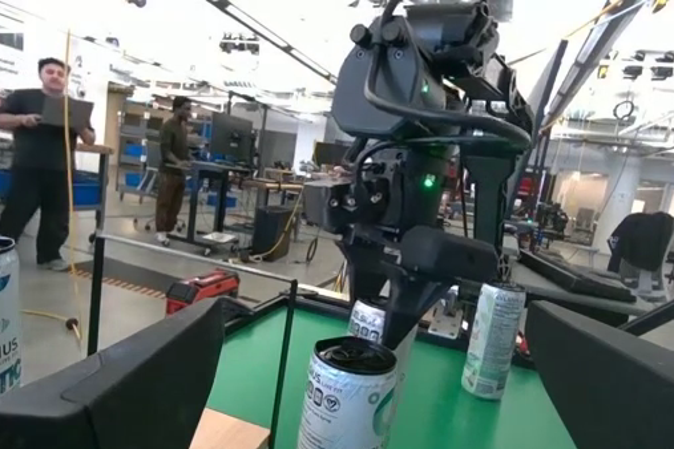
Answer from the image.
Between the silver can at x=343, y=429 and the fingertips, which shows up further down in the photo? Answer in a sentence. In the photo, the silver can at x=343, y=429 appears further down.
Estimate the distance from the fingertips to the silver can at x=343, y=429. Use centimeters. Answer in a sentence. Right now, the silver can at x=343, y=429 is 17.5 centimeters from the gripper tips.
